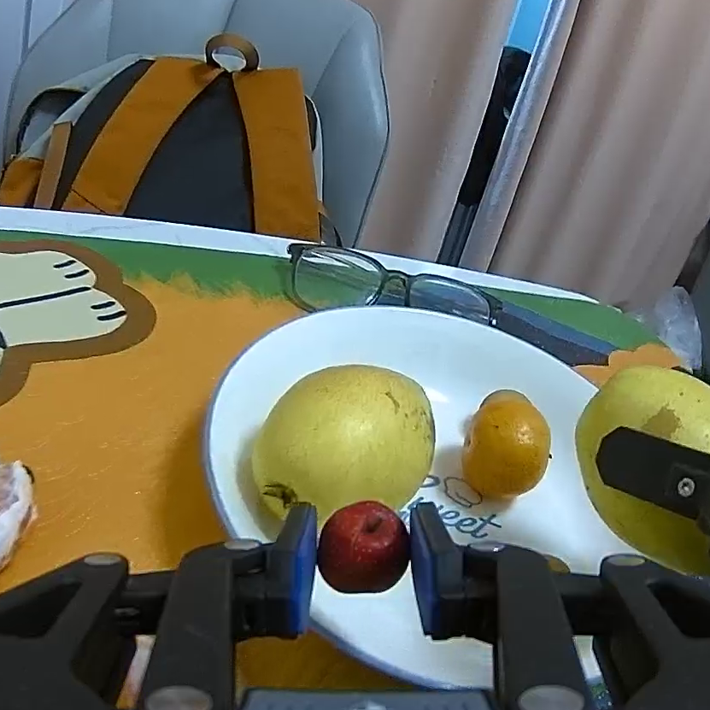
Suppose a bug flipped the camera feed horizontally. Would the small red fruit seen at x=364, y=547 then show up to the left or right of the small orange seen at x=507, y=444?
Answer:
Right.
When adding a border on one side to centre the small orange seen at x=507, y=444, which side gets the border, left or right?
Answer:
Right.
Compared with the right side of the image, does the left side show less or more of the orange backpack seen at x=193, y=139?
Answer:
More.
